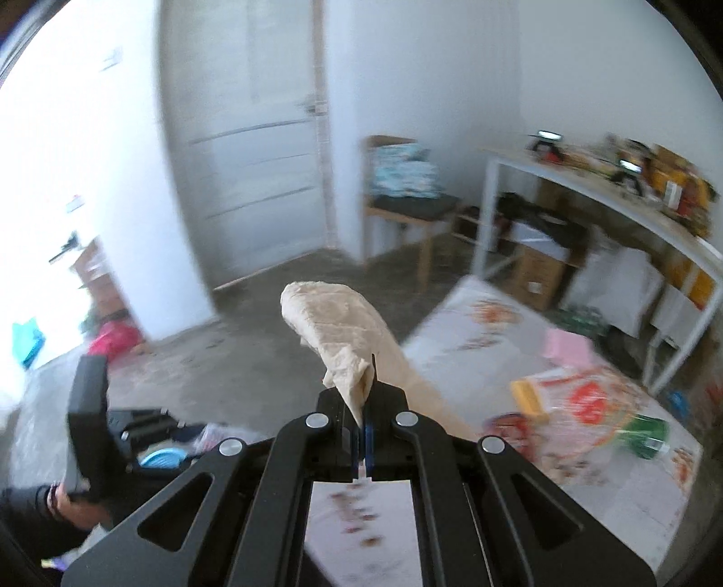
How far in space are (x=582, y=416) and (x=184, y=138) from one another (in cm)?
154.8

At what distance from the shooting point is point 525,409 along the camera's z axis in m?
0.324

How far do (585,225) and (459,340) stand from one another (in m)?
1.378

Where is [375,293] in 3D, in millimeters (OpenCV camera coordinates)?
(79, -13, 1377)

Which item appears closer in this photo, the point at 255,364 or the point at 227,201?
the point at 255,364

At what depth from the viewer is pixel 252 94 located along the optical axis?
990 millimetres

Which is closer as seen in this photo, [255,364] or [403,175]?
[255,364]

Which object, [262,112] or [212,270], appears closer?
[262,112]

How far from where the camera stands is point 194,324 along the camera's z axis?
119.9 centimetres

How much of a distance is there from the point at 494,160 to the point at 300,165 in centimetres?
97.9

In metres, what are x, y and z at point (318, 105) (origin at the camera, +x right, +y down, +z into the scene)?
(-0.218, -1.002, 1.204)

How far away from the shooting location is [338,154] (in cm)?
132.2

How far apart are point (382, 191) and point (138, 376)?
1439 mm

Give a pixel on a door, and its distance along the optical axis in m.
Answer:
(253, 136), 1.122 m

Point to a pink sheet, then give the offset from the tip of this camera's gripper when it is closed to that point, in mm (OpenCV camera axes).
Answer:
(570, 348), offset (378, 58, 259)

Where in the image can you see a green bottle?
(646, 434)

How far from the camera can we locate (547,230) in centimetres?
100.5

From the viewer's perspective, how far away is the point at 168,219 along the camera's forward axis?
0.892 metres

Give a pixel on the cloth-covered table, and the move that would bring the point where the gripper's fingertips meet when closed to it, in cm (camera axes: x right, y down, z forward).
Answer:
(452, 325), offset (17.6, 2.1, 37.9)

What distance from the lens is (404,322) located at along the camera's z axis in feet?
3.945

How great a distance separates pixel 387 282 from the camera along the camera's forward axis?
1.448 m

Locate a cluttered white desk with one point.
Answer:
(588, 181)
